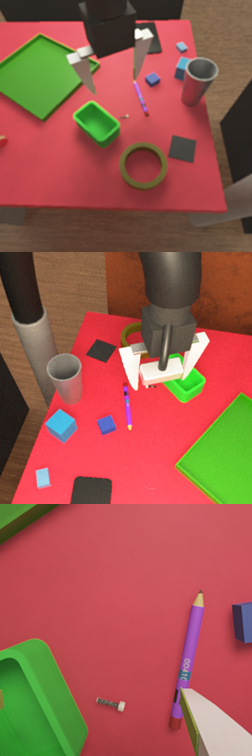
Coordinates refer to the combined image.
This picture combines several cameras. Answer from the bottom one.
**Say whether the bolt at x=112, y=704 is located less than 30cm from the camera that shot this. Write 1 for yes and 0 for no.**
1

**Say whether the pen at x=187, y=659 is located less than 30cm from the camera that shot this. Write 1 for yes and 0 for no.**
1

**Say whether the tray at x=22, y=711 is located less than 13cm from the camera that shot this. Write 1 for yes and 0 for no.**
0

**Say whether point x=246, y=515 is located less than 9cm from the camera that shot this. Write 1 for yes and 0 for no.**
0

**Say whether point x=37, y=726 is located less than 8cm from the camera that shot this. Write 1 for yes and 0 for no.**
0

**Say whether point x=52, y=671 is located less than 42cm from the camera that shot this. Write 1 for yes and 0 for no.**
1

